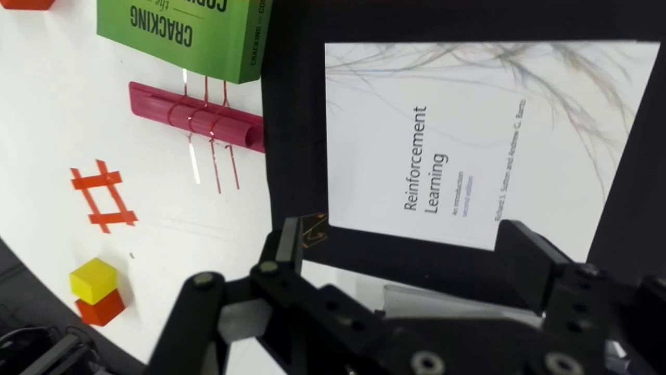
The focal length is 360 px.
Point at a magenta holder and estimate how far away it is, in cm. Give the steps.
Position in the image: (197, 112)
Edge pixels: (192, 132), (202, 100)
Size in the image = √((202 - 192)² + (132 - 100)²) = 34 px
Actual size ≈ 4.2 cm
Depth = focal length · actual size / size in the image = 360 · 4.2 / 34 = 44.5 cm
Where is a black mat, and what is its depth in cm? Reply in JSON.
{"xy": [296, 129], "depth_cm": 39.4}
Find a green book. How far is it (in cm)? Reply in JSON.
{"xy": [181, 36], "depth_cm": 33.8}
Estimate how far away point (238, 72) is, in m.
0.341
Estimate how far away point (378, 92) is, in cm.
34.8
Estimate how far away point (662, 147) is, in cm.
28.9
